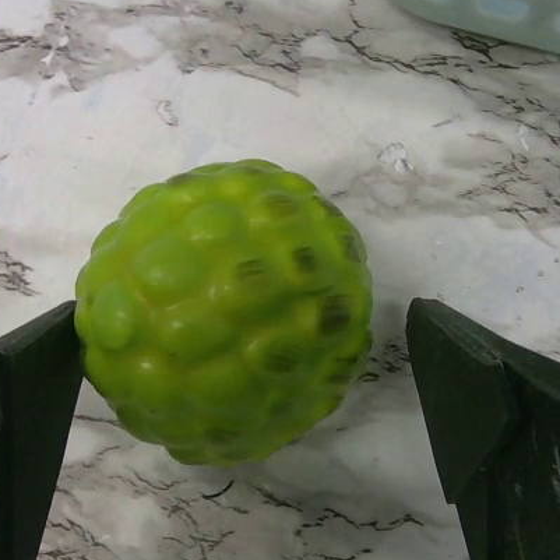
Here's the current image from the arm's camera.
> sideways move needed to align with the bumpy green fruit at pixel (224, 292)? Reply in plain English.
3 millimeters to the left, roughly.
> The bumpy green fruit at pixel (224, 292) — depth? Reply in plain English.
The camera is 110 millimeters from the bumpy green fruit at pixel (224, 292).
